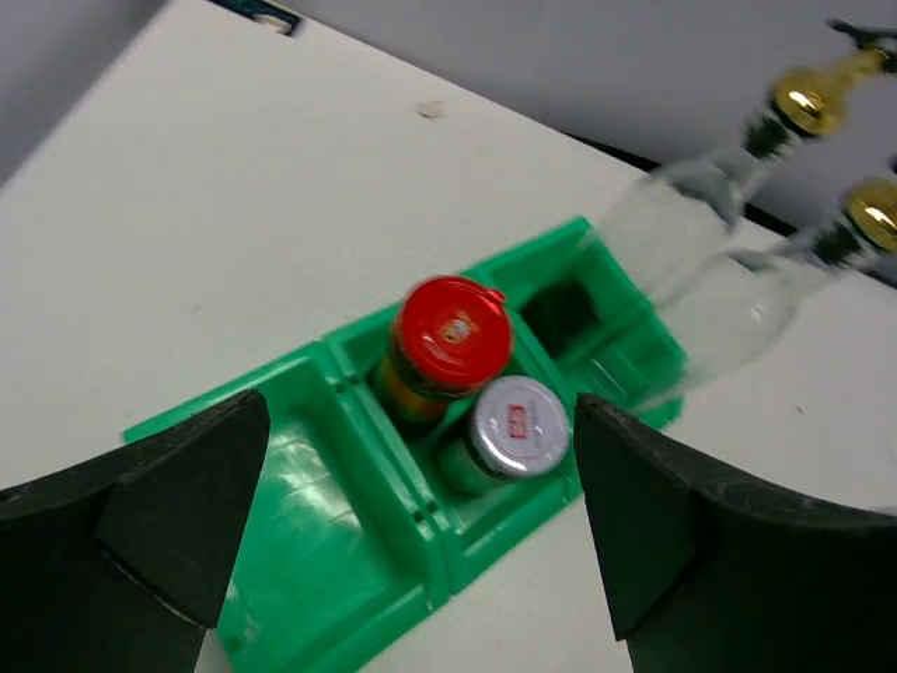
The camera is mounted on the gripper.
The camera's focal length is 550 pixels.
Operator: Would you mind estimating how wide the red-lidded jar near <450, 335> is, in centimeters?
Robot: 6.3 cm
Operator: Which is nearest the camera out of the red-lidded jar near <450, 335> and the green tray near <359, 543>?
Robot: the red-lidded jar
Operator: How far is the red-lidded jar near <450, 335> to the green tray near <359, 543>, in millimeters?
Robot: 168 mm
